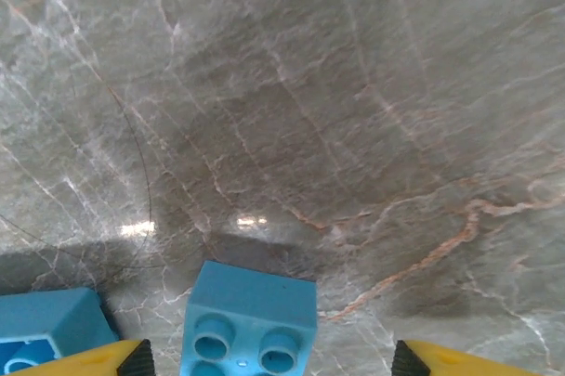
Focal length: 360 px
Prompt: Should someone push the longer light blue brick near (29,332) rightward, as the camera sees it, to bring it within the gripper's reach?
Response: yes

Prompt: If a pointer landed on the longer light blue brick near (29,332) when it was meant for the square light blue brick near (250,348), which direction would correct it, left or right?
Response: right

